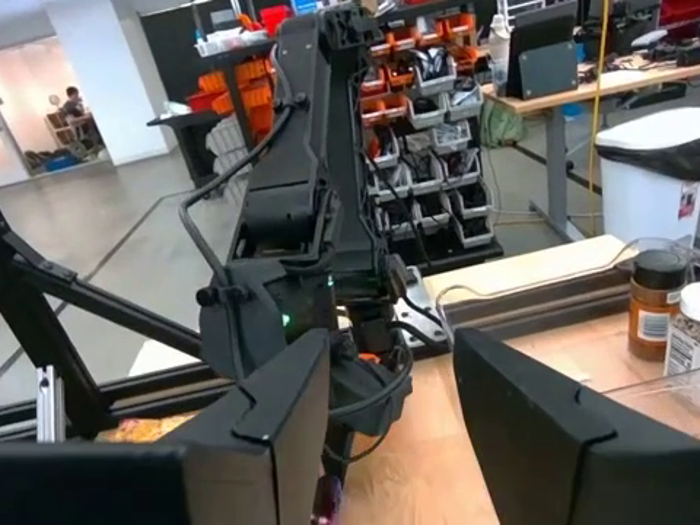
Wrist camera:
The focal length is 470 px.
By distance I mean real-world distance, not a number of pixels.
the spot at pixel <610, 148> → the spot at pixel <114, 197> length ... 477 centimeters
direct distance the spot at pixel <149, 184>–the spot at pixel <556, 70> ... 436 centimeters
farther from viewpoint the spot at pixel <610, 148> vs the spot at pixel <530, 248> ... the spot at pixel <530, 248>
dist the spot at pixel <668, 131> to the spot at pixel <530, 248> ... 79 centimeters
estimated depth of the spot at pixel <325, 340> ... 10 centimeters
further back: the spot at pixel <668, 131> or the spot at pixel <149, 184> ... the spot at pixel <149, 184>
the spot at pixel <114, 197> camera distance ... 503 centimeters
the spot at pixel <556, 70> camera range ... 194 centimeters
